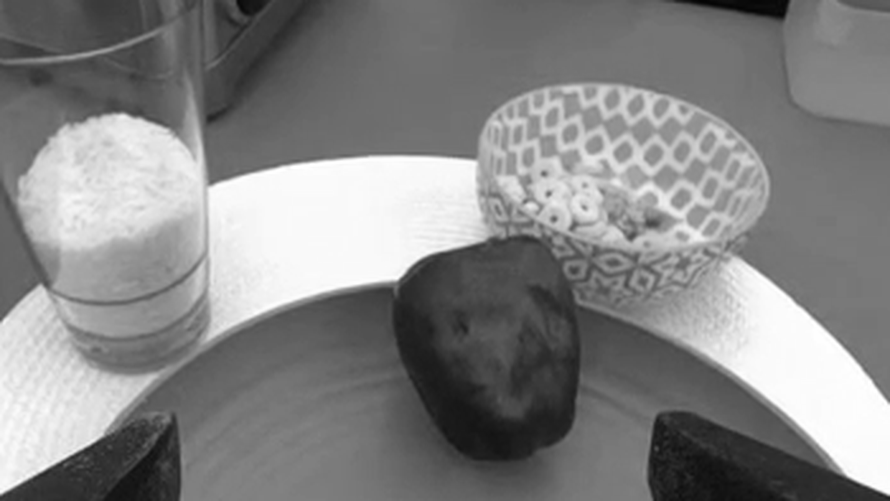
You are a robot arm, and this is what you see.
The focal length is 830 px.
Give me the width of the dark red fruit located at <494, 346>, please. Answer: about 5.8 cm
